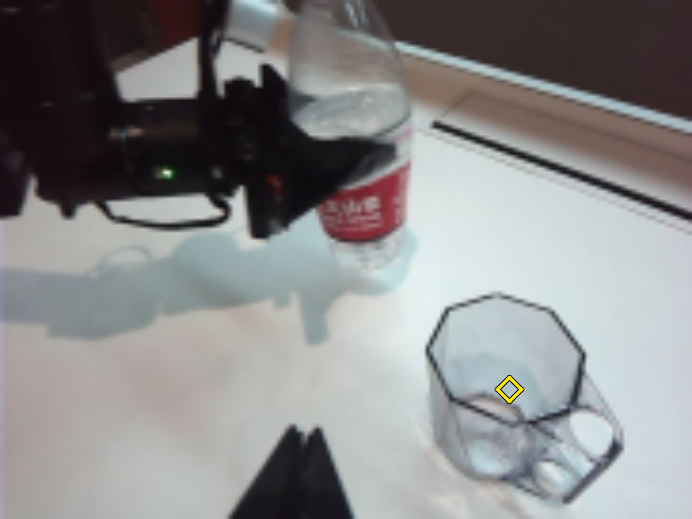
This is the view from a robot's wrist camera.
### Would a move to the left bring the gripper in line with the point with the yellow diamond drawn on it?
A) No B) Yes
A)

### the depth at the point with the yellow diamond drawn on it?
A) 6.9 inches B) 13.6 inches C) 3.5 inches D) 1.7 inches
B)

